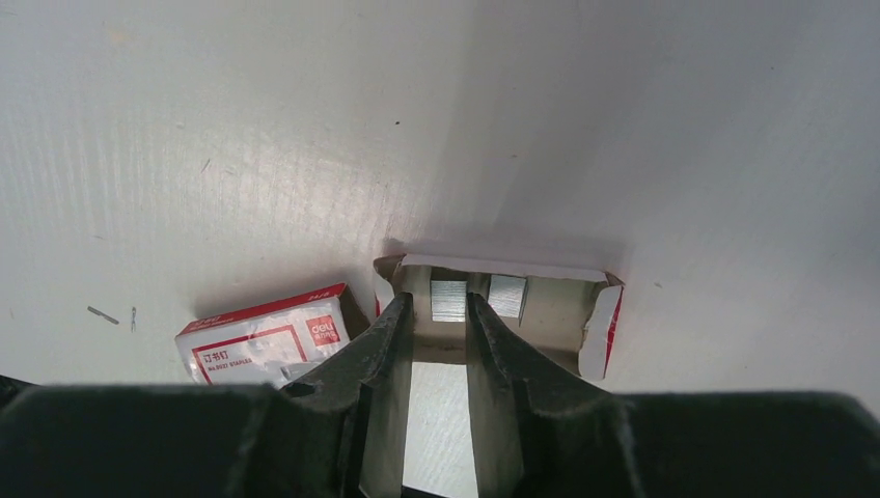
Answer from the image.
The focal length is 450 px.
Q1. What's the distance from the claw tips to the cardboard tray at (560, 311)?
A1. 4.0 cm.

